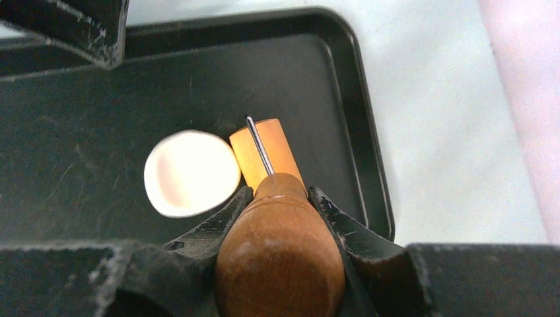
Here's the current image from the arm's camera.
### From the white dough @ (191,168) to the black tray @ (267,65): what is the 3D move in camera-relative left/right, up/down and forward/back?
54 mm to the right, 87 mm up, 32 mm forward

### If the fingers spread to 100 mm, is the white dough narrow enough for them?
Yes

